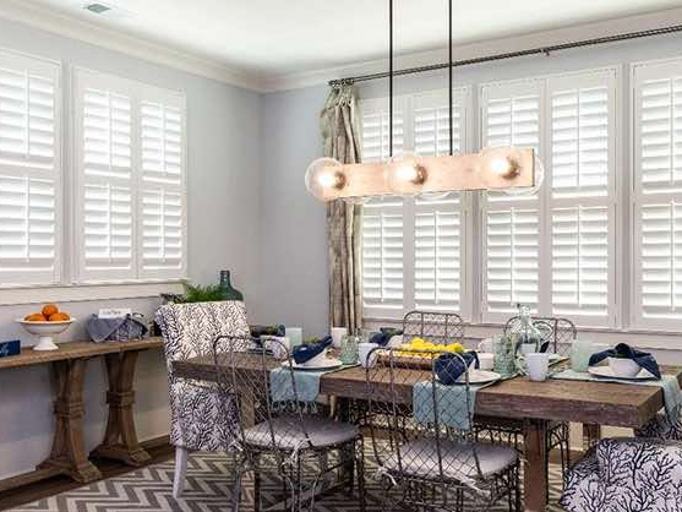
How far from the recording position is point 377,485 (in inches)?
169

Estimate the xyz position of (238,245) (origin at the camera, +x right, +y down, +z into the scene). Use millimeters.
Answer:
(-809, -81, 6037)

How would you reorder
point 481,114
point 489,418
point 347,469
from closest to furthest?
point 489,418
point 347,469
point 481,114

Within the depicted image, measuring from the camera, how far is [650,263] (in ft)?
15.0

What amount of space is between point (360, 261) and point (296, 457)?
253 cm

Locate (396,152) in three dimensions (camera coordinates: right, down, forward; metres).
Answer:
(0.40, -0.75, 5.50)

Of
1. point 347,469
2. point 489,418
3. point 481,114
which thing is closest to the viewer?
point 489,418

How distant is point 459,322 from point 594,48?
1.95m

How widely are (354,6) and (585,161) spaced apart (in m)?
1.73

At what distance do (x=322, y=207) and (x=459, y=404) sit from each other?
3.24 m

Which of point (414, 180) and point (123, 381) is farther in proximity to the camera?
point (123, 381)

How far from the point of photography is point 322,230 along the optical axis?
5895 millimetres

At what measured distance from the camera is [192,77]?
5642 mm

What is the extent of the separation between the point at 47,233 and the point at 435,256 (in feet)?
8.34

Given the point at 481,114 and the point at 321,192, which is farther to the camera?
the point at 481,114

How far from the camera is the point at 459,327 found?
505cm

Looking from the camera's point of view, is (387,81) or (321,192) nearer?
(321,192)

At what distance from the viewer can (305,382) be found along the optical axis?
324 cm

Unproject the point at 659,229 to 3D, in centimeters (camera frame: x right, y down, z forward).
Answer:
(193, -16, 455)

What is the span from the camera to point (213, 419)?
3941 mm

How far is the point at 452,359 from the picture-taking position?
296cm

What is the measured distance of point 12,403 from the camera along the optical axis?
14.6 feet

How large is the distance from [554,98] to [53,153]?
3.14 meters
